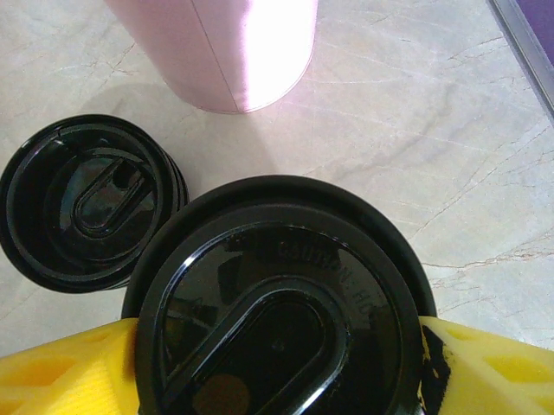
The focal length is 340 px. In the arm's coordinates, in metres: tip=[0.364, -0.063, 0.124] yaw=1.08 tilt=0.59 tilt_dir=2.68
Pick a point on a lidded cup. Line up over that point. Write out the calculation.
Lidded cup: at (277, 294)
Spot straight below the gripper: (278, 336)
Gap right in the picture: about 0.000 m
Gap up in the picture: about 0.013 m
Picture right, in the arm's axes = (cos(yaw), sin(yaw)) = (cos(1.08), sin(1.08)) = (0.471, 0.882)
Picture up, in the arm's axes = (-sin(yaw), cos(yaw)) = (-0.882, 0.471)
Move = gap right * picture right + gap up * picture up = 0.000 * (0.471, 0.882) + 0.013 * (-0.882, 0.471) = (-0.011, 0.006) m
Target = tip + move = (0.364, -0.063) + (-0.011, 0.006) = (0.353, -0.057) m
Distance to move = sqrt((-0.011)^2 + 0.006^2) = 0.013 m
Lined up to begin with (within 0.02 m)? 0.013 < 0.02, so yes
